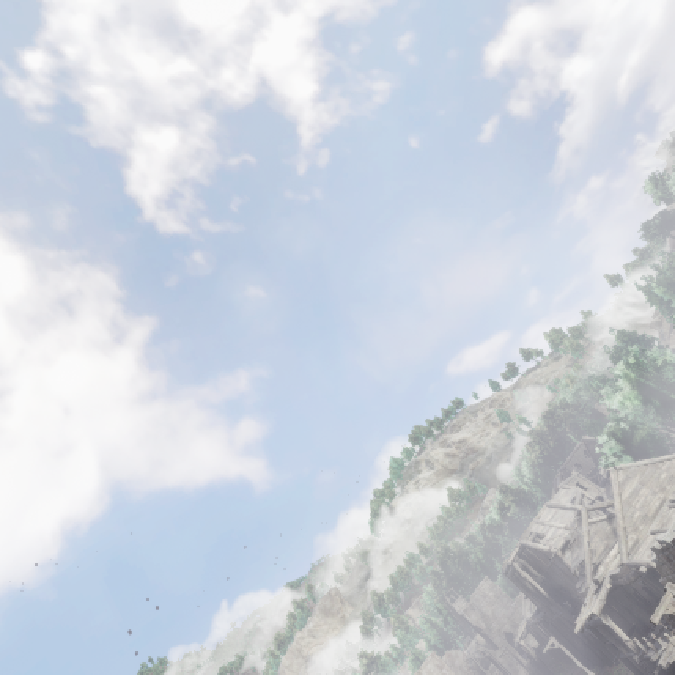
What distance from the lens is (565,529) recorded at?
47.0 meters

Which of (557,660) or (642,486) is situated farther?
(557,660)

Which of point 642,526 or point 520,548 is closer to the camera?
point 642,526

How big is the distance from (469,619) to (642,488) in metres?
57.8

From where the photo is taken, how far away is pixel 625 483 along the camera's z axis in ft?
104

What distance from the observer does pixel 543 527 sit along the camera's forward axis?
5021 centimetres

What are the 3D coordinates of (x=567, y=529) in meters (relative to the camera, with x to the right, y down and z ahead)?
(20.20, 16.55, 46.84)

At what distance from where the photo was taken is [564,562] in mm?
45439

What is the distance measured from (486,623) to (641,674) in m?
44.9

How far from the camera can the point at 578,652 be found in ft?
172

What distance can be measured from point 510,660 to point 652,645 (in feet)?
171

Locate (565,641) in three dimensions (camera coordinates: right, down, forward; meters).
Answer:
(22.29, 29.32, 53.05)

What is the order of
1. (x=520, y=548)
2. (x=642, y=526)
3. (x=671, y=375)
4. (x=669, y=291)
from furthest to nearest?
1. (x=669, y=291)
2. (x=520, y=548)
3. (x=671, y=375)
4. (x=642, y=526)

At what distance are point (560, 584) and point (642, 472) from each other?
79.6 ft

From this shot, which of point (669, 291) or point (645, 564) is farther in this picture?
point (669, 291)

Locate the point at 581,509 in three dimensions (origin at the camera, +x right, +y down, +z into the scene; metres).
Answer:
(18.38, 12.63, 40.03)

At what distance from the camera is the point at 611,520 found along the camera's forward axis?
43.5m

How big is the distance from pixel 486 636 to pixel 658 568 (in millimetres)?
61804

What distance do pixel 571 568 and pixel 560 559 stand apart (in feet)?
14.2

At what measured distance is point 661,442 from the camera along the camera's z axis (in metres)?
41.4

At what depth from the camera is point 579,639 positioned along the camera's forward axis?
166 feet

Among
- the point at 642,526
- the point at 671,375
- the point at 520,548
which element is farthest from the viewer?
the point at 520,548

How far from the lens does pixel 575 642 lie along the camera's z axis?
2068 inches
